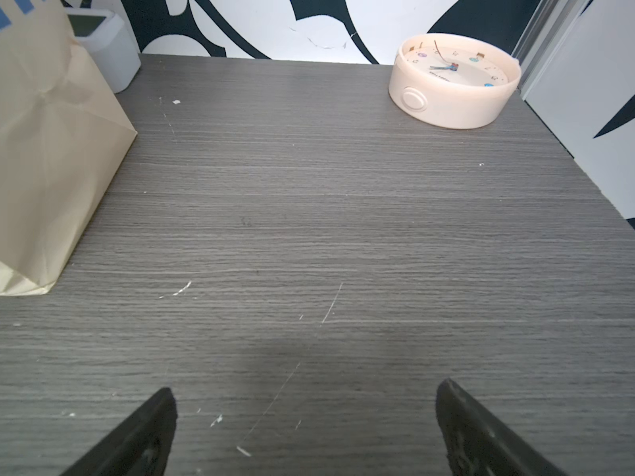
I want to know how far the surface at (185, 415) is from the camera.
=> That's 0.126 m.
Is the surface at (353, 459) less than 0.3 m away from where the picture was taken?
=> Yes.
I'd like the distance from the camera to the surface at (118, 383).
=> I'd say 0.132 m.
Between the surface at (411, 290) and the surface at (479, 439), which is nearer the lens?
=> Going with the surface at (479, 439).
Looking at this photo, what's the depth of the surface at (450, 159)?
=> Maybe 0.252 m.
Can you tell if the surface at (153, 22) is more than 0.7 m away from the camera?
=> No.
